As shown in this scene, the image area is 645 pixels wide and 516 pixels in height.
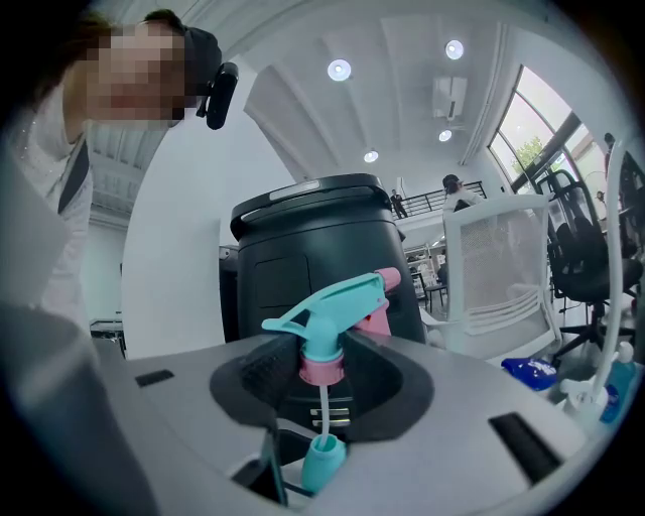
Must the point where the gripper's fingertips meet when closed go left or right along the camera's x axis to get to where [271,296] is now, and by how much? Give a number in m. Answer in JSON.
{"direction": "left", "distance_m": 0.121}

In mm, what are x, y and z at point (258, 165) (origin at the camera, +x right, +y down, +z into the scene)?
(-1013, -1456, 2115)

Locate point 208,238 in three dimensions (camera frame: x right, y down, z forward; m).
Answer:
(-0.312, -0.051, 0.360)

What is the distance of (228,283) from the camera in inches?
26.35

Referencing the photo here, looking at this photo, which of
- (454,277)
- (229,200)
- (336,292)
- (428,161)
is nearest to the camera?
(336,292)

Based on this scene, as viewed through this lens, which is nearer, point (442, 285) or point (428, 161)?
point (442, 285)

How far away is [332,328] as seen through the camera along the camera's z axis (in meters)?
0.09

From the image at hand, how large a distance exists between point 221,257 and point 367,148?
603.9cm

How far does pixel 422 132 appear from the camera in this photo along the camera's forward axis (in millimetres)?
3613

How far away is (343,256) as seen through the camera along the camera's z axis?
357mm

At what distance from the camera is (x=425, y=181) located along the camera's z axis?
15.335ft

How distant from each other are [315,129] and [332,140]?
2.225ft

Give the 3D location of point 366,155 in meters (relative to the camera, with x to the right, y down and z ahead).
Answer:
(1.561, -3.580, 4.689)

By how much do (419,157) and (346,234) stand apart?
6296mm

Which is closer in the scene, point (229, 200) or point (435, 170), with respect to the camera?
point (229, 200)

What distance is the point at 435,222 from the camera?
4.54 meters

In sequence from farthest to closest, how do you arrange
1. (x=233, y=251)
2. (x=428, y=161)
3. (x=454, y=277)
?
(x=428, y=161)
(x=233, y=251)
(x=454, y=277)

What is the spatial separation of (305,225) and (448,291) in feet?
1.49

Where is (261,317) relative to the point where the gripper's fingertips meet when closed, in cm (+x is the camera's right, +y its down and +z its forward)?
(-15.2, 10.7, 26.3)

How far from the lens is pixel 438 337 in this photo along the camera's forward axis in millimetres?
542

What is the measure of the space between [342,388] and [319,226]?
1.320ft

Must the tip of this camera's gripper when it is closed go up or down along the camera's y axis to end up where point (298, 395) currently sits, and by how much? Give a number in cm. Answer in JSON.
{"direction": "down", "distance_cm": 29.9}

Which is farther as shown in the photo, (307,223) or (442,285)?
(442,285)

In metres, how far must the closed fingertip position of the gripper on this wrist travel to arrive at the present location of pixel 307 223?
0.32

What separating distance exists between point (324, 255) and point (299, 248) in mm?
65

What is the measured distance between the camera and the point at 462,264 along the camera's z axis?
33.2 cm

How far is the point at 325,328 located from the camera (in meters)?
0.09
